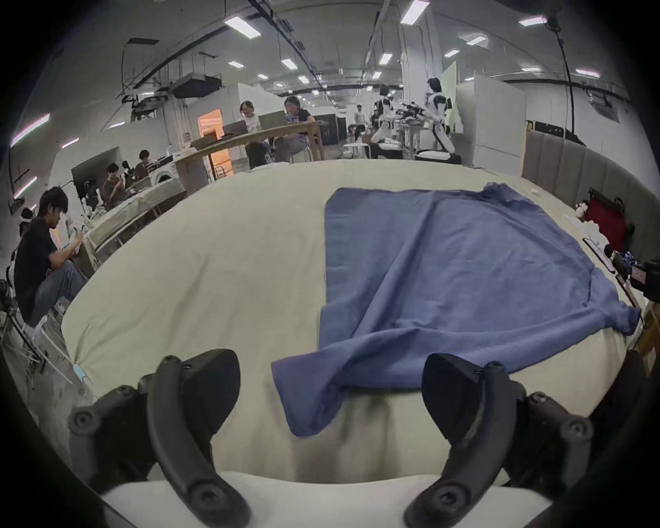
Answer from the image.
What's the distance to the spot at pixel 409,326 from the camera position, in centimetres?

16.9 centimetres.

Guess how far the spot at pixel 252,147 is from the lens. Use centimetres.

217.6 centimetres.

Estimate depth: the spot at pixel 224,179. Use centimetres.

97.2 centimetres.

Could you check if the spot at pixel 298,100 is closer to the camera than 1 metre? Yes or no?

No.

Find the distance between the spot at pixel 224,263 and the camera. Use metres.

0.279 metres.

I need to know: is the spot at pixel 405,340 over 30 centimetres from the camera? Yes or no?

No.

